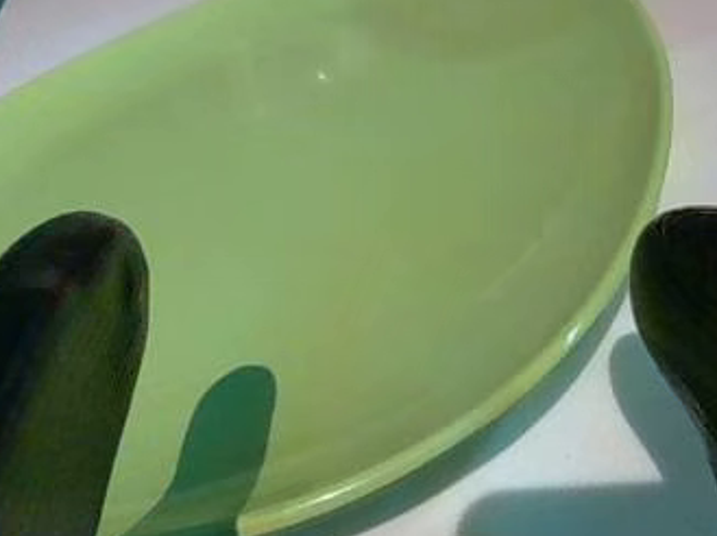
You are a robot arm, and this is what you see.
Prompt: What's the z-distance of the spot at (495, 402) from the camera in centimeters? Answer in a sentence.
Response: Its depth is about 12 cm.

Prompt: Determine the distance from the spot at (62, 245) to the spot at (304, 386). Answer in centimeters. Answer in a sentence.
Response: They're about 7 cm apart.

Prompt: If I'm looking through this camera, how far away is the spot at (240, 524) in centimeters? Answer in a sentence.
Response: The depth is 12 cm.

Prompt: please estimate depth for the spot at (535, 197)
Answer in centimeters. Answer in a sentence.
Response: It's roughly 17 cm from the lens.

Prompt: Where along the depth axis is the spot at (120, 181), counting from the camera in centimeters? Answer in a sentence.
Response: The camera is 24 cm from the spot at (120, 181).

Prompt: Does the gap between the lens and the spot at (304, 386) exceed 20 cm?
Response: no

